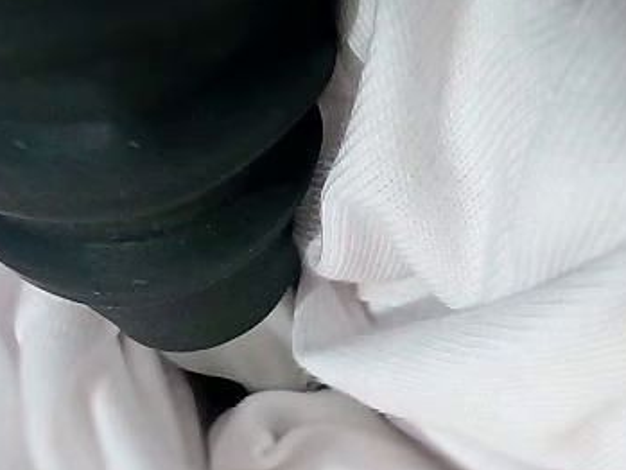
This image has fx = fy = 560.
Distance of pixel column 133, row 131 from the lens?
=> Depth: 6.5 centimetres.
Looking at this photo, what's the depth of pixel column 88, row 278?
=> Roughly 7.0 centimetres.
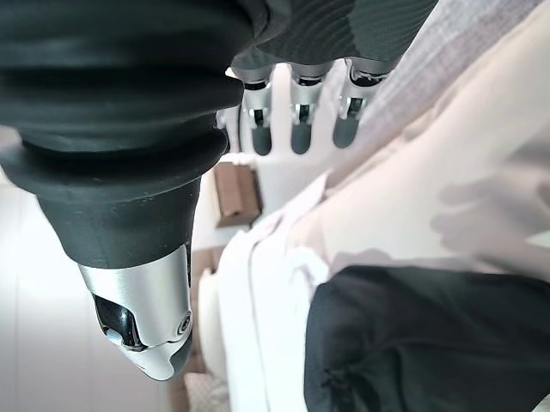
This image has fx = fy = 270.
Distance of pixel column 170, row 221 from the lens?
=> Depth: 7.4 centimetres.
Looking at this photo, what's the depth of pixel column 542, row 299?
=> Roughly 17.2 centimetres.
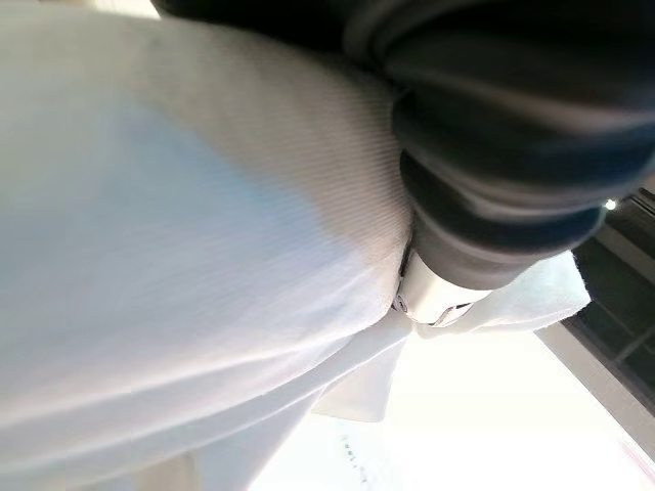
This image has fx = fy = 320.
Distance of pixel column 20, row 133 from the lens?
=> Depth: 7.2 centimetres.
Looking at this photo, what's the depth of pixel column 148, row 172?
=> Roughly 8.4 centimetres.
